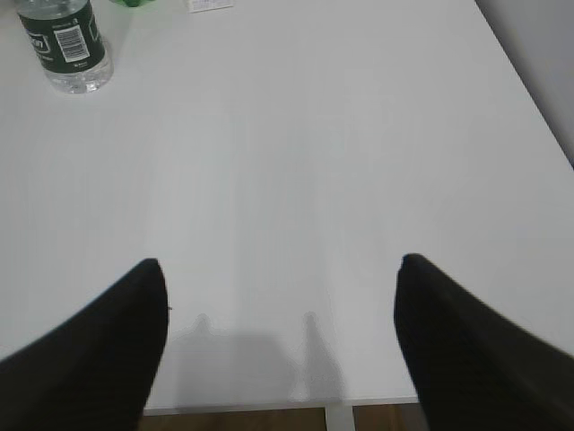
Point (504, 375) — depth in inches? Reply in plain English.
2.7 in from the camera.
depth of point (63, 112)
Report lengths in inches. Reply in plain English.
The depth is 15.6 in.
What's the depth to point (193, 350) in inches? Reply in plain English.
11.1 in from the camera.
